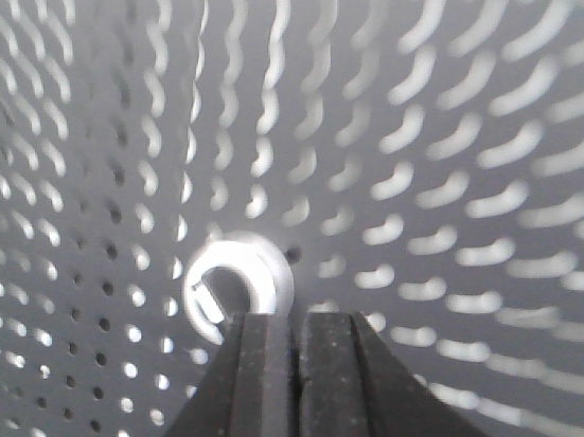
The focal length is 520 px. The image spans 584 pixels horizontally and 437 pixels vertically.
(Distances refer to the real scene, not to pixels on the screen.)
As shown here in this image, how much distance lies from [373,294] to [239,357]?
96mm

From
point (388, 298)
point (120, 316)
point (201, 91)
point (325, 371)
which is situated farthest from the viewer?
point (120, 316)

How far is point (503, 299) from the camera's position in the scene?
0.519ft

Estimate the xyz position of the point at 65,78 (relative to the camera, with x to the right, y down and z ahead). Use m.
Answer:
(-0.097, -0.060, 0.227)

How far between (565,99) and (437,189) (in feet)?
0.142

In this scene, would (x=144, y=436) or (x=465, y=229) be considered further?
(x=144, y=436)

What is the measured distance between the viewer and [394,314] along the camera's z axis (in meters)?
0.179

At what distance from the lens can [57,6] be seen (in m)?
0.226

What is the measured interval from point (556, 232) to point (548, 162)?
0.020m

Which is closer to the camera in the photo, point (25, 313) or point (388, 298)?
point (388, 298)

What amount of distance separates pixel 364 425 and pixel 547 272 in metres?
0.100

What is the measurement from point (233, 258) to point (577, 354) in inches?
4.34

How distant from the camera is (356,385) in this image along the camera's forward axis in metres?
0.086

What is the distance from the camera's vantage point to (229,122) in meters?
0.200

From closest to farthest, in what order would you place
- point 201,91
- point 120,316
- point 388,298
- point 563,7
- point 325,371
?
point 325,371
point 563,7
point 388,298
point 201,91
point 120,316

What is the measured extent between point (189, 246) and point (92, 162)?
0.190ft

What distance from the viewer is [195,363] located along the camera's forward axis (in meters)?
0.202

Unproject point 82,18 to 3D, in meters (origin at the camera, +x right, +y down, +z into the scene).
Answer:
(-0.087, -0.084, 0.221)

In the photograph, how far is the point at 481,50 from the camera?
0.157m

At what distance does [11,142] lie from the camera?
0.798 feet

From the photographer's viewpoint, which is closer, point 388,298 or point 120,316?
point 388,298

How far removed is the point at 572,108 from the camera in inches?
5.64

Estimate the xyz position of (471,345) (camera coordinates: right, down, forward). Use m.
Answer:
(0.055, 0.039, 0.164)
